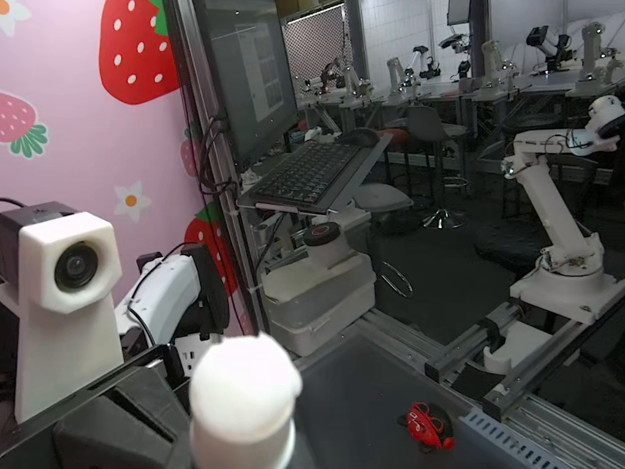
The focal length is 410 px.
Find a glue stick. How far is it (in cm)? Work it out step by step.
Pixel: (255, 395)
Edges: (191, 450), (293, 450)
Span in the image = 293 - 191 = 102 px
Physical span: about 1.7 cm
Depth = focal length * physical span / span in the image = 410 * 1.7 / 102 = 6.8 cm
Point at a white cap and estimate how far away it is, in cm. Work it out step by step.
Pixel: (227, 453)
Edges: (192, 412), (292, 412)
Span in the image = 292 - 192 = 100 px
Physical span: about 1.6 cm
Depth = focal length * physical span / span in the image = 410 * 1.6 / 100 = 6.6 cm
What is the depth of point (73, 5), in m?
0.594
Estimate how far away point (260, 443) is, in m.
0.063
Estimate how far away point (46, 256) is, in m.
0.151
